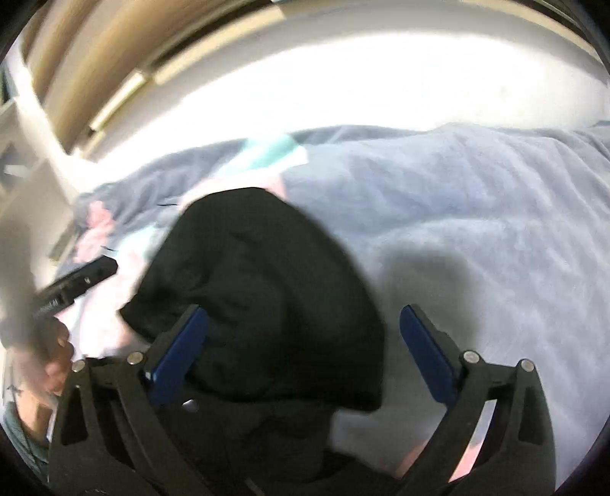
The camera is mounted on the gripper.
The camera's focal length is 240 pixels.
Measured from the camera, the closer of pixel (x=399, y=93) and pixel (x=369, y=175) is pixel (x=369, y=175).
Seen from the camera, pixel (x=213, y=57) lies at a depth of 309 millimetres.
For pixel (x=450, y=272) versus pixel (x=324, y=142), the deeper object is pixel (x=324, y=142).
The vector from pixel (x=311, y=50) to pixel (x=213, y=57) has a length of 183 millimetres.
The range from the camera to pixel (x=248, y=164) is 378 millimetres.
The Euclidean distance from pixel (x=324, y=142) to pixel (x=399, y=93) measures 173 millimetres.
